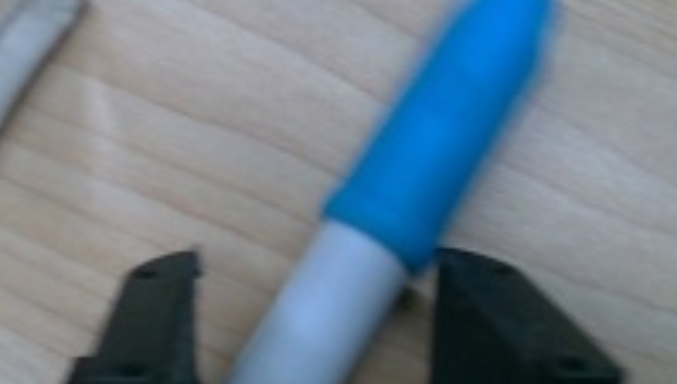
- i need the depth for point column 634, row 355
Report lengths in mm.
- 114 mm
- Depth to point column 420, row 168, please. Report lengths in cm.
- 10.8 cm
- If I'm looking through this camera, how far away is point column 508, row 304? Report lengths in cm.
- 8.0 cm
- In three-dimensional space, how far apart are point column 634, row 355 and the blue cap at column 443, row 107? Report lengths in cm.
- 4.7 cm
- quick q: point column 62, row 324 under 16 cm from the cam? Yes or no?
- Yes
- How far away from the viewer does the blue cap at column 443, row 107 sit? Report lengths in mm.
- 111 mm
